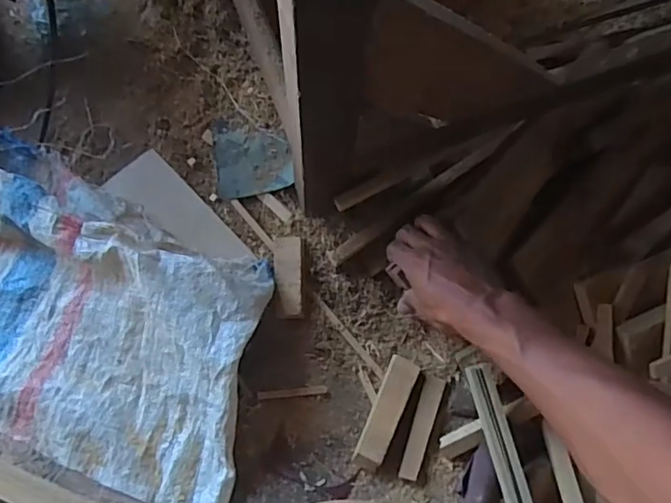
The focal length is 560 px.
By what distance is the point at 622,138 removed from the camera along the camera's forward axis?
2.137 feet

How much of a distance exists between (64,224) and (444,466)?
1.548ft

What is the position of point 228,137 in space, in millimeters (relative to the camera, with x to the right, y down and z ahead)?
(-129, -137, 673)

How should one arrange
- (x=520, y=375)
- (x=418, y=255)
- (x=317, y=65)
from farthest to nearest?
(x=418, y=255), (x=520, y=375), (x=317, y=65)

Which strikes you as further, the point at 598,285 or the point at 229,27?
the point at 229,27

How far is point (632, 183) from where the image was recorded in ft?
2.129

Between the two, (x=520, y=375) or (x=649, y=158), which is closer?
(x=520, y=375)

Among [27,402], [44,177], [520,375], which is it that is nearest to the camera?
[520,375]

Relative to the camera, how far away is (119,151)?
2.263 ft

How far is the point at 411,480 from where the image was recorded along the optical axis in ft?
1.932

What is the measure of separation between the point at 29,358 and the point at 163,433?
0.543 feet

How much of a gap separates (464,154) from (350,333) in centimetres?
25.1

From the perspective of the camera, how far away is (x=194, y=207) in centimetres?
67.3

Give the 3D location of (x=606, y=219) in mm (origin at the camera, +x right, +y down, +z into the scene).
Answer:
(311, -37, 644)

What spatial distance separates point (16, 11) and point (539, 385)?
0.762 m

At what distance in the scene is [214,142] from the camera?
2.226ft

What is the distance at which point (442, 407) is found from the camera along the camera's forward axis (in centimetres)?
60.8

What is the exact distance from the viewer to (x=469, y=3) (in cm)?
70.0

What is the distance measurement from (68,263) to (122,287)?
0.071 metres

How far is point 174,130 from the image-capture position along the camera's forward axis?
27.27 inches

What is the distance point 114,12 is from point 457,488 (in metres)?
0.727

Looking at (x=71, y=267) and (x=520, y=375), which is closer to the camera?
(x=520, y=375)

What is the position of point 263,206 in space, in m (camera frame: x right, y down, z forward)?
(-0.085, -0.054, 0.667)
